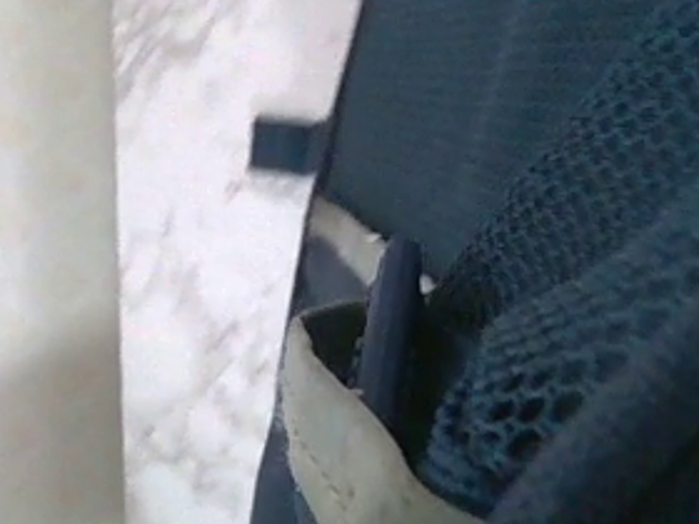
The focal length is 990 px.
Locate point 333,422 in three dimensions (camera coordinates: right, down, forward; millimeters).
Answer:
(-1, 12, 73)

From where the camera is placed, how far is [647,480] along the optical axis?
5.3 centimetres

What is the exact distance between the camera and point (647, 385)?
5.4 centimetres

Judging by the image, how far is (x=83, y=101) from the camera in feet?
2.222

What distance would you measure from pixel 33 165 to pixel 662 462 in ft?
2.119

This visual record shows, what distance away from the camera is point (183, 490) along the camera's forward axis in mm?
525

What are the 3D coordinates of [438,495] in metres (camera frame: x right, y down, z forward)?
(0.006, 0.015, 0.063)

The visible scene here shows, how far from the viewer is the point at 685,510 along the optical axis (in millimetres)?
54

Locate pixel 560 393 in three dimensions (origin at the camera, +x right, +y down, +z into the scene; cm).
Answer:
(1.3, 0.8, 5.9)

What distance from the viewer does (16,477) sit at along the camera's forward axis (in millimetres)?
628

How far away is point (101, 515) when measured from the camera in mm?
658

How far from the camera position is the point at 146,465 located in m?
0.564

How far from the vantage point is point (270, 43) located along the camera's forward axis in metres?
0.454
